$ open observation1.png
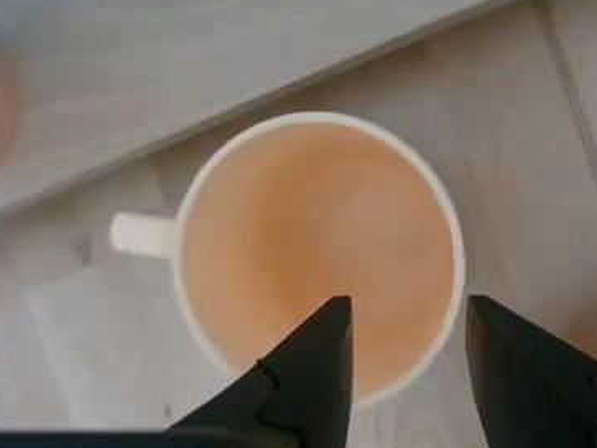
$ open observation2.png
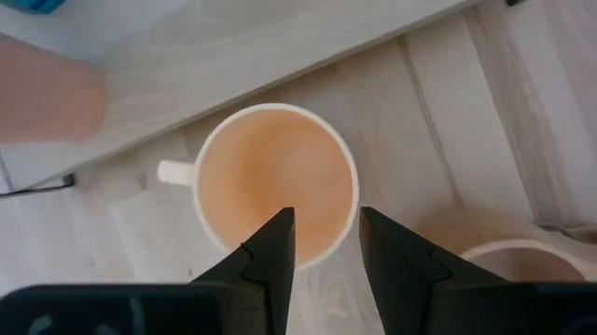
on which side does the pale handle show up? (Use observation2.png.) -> left
